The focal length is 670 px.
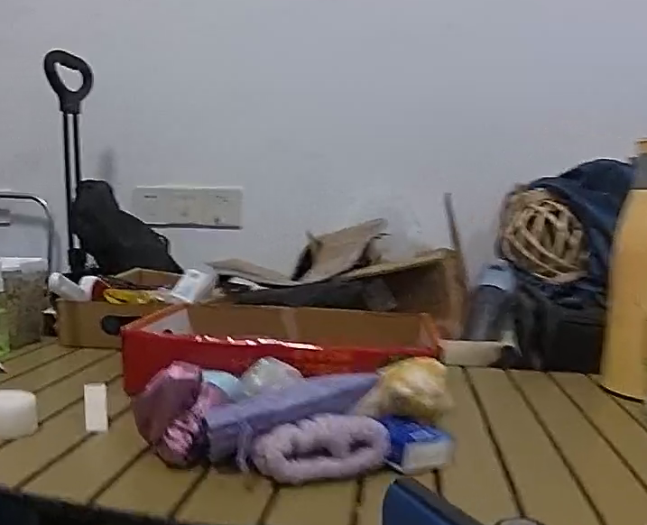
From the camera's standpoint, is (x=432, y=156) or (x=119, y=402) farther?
(x=432, y=156)

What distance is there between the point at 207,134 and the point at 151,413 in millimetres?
1079

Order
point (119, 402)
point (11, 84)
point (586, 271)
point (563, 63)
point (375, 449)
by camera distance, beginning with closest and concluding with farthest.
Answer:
point (375, 449)
point (119, 402)
point (586, 271)
point (563, 63)
point (11, 84)

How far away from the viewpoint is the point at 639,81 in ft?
4.529

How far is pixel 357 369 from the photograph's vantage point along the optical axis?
643 mm

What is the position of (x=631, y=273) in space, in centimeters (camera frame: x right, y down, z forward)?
(37.1, 0.5, 74.7)

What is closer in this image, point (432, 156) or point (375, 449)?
point (375, 449)

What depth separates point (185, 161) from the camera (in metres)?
1.495

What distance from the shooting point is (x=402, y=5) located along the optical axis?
1.424m

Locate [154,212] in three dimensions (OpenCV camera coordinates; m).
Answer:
(-0.383, -0.117, 1.508)

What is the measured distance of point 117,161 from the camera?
4.949ft

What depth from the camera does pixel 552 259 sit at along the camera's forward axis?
1.253 m

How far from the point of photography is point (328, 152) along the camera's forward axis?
1.461 meters

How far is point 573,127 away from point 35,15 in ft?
4.253

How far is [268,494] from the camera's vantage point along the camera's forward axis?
44.8cm

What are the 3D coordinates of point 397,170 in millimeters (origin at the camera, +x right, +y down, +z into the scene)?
(163, -200, 1448)

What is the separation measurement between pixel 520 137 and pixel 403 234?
340 mm

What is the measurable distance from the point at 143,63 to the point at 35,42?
0.990ft

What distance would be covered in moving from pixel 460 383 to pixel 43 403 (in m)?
0.476

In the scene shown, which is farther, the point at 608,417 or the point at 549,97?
the point at 549,97

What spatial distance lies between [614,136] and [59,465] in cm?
133.7

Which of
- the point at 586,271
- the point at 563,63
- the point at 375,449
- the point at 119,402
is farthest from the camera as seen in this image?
the point at 563,63

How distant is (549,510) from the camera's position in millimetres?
439
